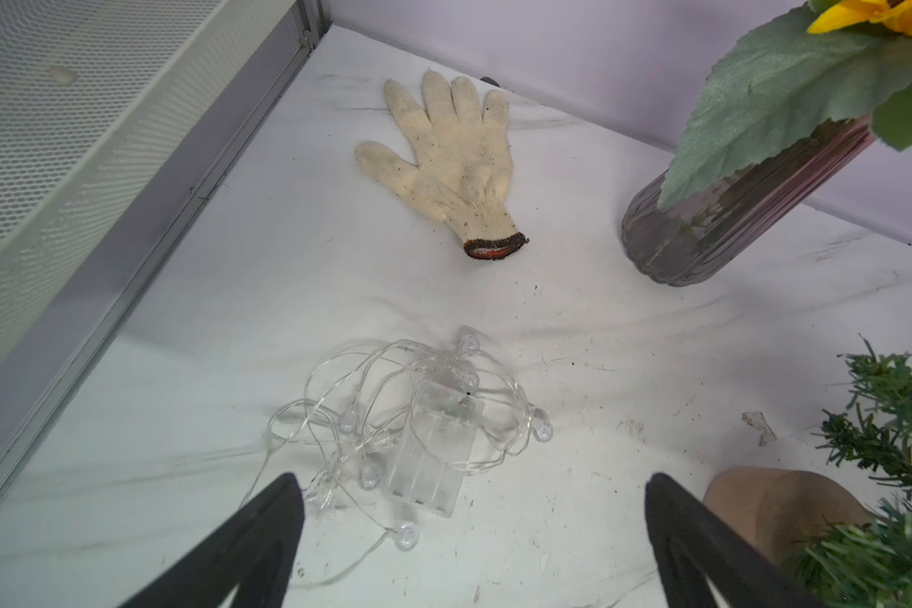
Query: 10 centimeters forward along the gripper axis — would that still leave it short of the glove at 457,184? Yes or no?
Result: yes
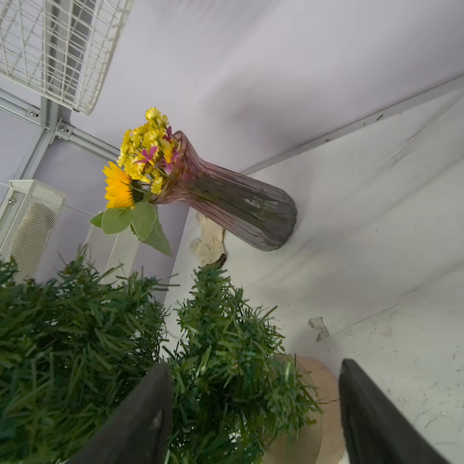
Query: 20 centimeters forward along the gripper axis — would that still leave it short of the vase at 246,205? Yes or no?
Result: yes
